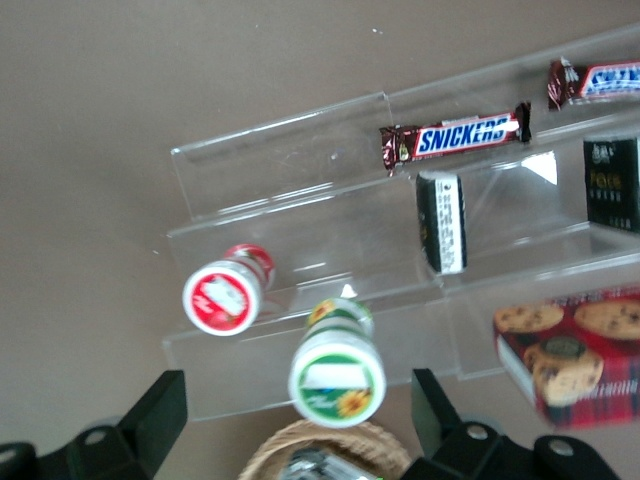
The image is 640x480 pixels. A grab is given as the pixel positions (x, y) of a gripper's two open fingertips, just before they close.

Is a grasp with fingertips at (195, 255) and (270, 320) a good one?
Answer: Yes

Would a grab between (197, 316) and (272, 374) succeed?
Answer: No

